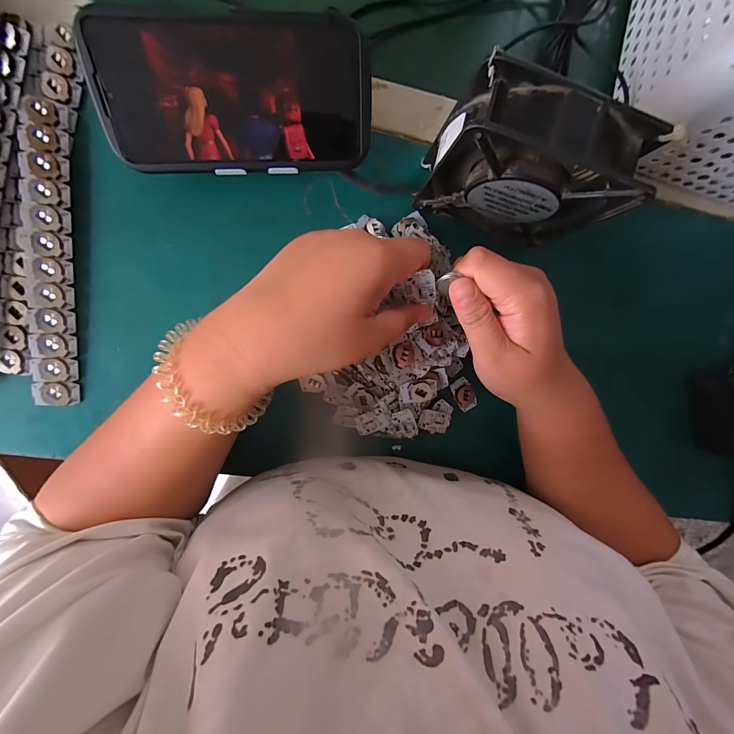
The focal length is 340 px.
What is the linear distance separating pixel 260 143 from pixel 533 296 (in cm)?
21.2

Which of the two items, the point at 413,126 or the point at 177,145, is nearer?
the point at 177,145

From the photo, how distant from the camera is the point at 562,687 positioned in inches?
5.97

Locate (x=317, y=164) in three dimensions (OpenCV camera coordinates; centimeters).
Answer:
(-3.7, -15.1, 25.7)

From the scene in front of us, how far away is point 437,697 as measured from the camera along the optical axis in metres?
0.146

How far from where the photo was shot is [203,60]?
21.4 cm

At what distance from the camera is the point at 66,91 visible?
0.251 metres

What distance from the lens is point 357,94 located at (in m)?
0.236

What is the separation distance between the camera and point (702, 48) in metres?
0.227

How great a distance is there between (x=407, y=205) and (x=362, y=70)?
95mm

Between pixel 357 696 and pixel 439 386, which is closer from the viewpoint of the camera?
pixel 357 696

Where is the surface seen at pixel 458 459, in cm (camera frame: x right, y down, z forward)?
(10.0, 10.2, 37.9)

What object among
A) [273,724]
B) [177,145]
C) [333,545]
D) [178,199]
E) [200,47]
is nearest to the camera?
[273,724]

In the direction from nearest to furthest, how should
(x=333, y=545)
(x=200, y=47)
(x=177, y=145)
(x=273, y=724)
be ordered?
(x=273, y=724)
(x=333, y=545)
(x=200, y=47)
(x=177, y=145)

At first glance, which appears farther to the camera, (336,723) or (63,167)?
(63,167)

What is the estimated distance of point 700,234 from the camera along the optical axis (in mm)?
347

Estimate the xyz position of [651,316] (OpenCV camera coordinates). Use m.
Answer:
(0.311, -0.055, 0.375)

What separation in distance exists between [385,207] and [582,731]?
0.329m

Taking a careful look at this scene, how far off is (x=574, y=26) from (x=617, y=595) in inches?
16.97

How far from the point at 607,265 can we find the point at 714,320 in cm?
11.1

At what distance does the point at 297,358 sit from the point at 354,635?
13.2cm

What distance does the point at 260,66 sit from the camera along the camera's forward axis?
220mm

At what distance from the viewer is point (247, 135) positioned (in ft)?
0.787
